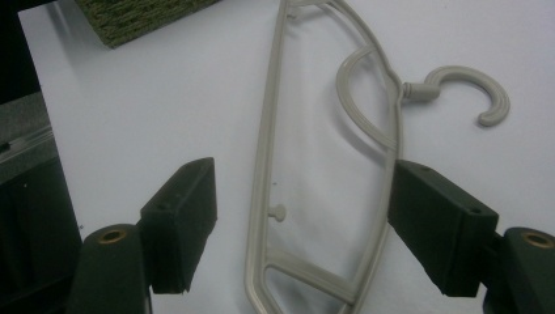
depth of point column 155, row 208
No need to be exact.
Close to 68 mm.
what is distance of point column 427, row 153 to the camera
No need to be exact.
Close to 203 mm.
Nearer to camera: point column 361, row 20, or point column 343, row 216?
Point column 343, row 216 is nearer.
